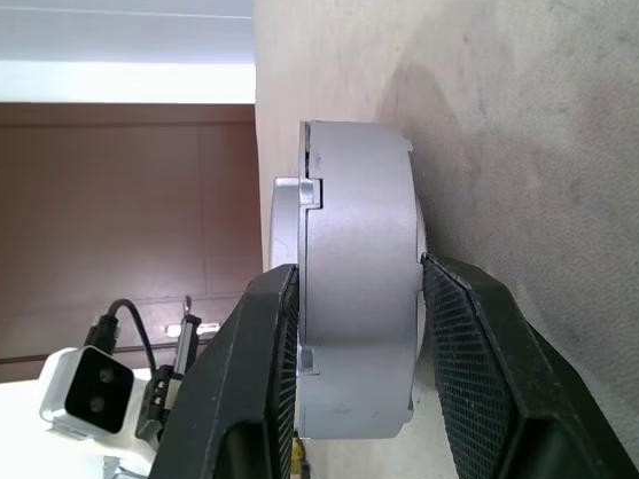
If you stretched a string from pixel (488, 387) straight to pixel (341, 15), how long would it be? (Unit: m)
0.197
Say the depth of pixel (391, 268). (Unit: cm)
9.6
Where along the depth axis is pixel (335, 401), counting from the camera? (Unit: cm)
10.4
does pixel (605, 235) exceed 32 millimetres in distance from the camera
Yep.
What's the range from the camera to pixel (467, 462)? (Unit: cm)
7.6
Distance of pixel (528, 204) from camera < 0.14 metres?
Yep.
